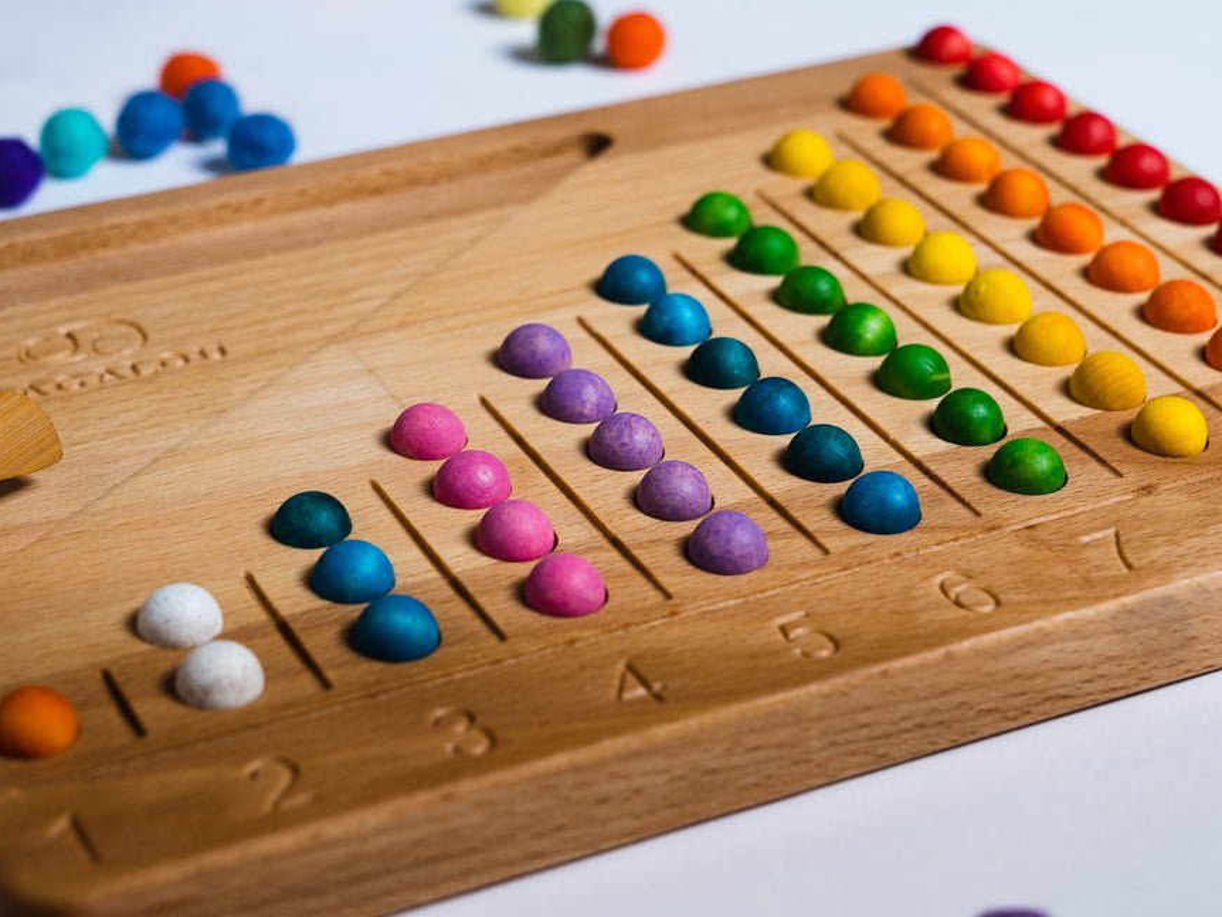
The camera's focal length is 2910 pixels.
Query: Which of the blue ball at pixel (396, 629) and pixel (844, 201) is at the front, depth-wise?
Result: the blue ball at pixel (396, 629)
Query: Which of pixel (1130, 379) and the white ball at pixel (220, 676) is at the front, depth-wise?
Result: the white ball at pixel (220, 676)
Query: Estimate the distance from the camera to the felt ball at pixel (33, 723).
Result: roughly 48.4 cm
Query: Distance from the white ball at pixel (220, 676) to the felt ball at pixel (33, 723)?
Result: roughly 3.3 cm
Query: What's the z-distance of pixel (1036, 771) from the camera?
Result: roughly 52.2 cm
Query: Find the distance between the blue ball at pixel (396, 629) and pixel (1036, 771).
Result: roughly 11.8 cm
